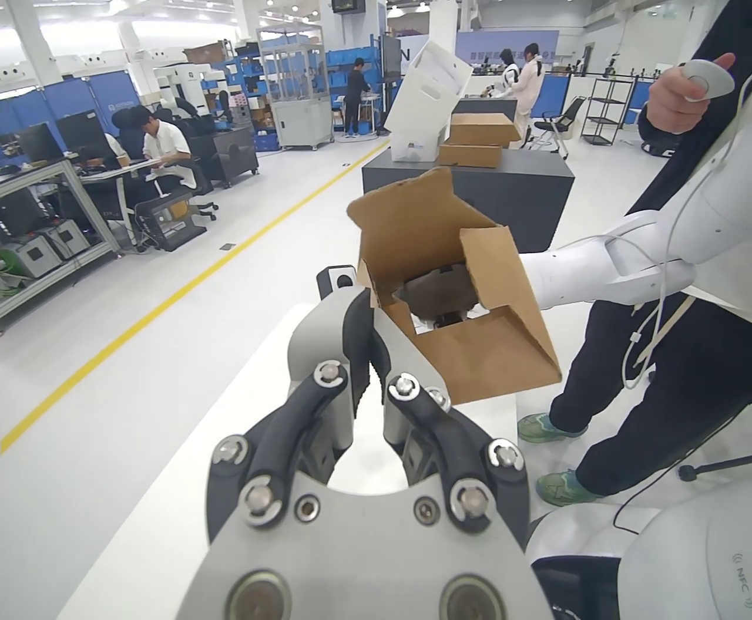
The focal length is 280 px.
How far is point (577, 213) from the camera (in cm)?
276.3
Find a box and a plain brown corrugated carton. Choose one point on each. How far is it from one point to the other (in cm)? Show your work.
Box: at (471, 155), depth ≈ 98.3 cm
Plain brown corrugated carton: at (471, 354), depth ≈ 13.5 cm
Gap in the image plane ≈ 66.7 cm
Depth gap = 98.3 − 13.5 = 84.8 cm
Distance = √(gap in the image plane² + depth gap²) = √(66.7² + 84.8²) = 107.9 cm
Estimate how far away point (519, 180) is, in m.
0.931
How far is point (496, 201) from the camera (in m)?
0.995
